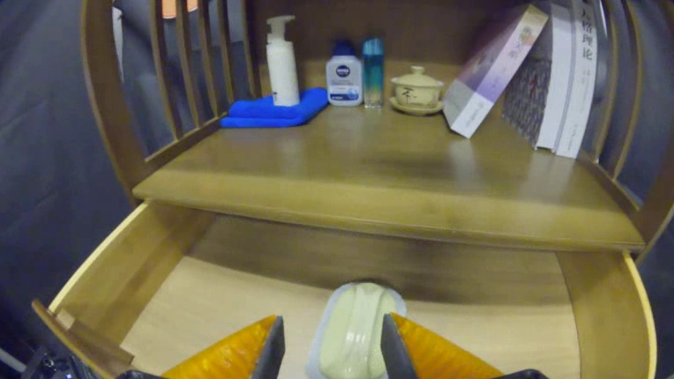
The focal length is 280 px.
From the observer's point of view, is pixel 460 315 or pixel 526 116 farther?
pixel 526 116

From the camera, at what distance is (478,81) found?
29.3 cm

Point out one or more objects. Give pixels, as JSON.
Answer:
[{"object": "pulled-out drawer", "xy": [606, 325]}, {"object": "soap dish", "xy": [354, 339]}]

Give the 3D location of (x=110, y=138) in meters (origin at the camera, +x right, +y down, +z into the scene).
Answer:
(-0.233, -0.065, 0.218)

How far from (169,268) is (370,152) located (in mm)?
287

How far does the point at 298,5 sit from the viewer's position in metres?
0.398

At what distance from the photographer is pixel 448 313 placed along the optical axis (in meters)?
0.238

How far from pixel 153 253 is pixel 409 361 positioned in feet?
0.989

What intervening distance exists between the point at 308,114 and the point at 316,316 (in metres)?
0.304

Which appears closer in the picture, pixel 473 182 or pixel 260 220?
pixel 473 182

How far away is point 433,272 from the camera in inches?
11.31

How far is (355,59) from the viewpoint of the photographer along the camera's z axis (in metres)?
0.413

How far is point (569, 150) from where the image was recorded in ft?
0.912

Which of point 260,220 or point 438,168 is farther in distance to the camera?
point 260,220

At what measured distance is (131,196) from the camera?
0.257 meters

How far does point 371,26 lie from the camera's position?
400 millimetres

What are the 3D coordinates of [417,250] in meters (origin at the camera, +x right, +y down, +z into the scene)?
(0.096, 0.082, 0.320)

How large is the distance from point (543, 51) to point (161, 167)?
0.502m
